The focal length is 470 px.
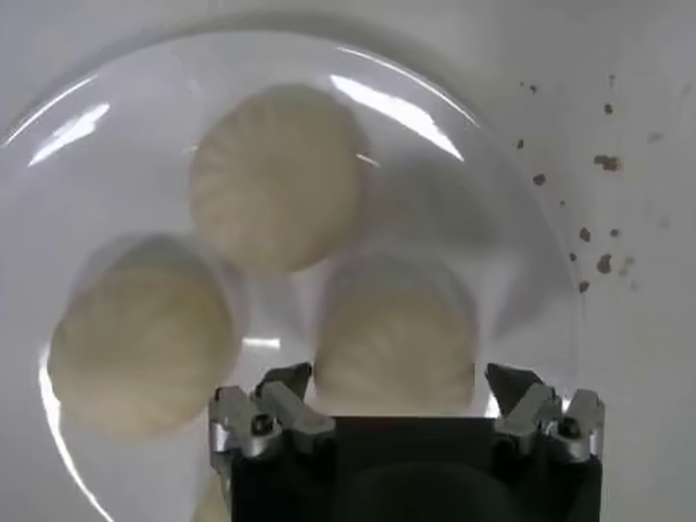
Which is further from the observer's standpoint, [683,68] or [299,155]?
[683,68]

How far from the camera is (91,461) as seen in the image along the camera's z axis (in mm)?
241

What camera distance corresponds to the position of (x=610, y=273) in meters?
0.246

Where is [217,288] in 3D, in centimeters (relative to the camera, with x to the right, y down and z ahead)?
(-6.4, 1.4, 23.3)

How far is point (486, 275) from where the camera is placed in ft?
0.758

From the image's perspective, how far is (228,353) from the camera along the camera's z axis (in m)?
0.227

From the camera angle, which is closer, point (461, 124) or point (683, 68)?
point (461, 124)

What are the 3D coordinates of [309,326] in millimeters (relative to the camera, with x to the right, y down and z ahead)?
(-19, 34, 240)

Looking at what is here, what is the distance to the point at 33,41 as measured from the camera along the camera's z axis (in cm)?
24.0

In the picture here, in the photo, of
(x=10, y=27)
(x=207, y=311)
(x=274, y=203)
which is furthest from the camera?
(x=10, y=27)

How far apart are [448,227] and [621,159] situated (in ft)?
0.348

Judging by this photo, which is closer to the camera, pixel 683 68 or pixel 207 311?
pixel 207 311

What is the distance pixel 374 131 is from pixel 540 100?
9.5cm

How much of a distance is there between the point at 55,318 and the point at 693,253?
1.106 ft

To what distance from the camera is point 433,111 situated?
0.216 meters

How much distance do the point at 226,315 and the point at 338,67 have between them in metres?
0.128

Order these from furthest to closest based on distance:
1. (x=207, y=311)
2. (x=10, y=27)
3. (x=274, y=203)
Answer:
1. (x=10, y=27)
2. (x=207, y=311)
3. (x=274, y=203)

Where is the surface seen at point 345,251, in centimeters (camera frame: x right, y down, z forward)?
(-0.1, -0.5, 23.8)

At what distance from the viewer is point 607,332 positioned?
247 millimetres

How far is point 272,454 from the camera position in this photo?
14.2 cm

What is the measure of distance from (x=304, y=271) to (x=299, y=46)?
0.350 feet

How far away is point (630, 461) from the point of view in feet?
0.822

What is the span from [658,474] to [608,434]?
38mm
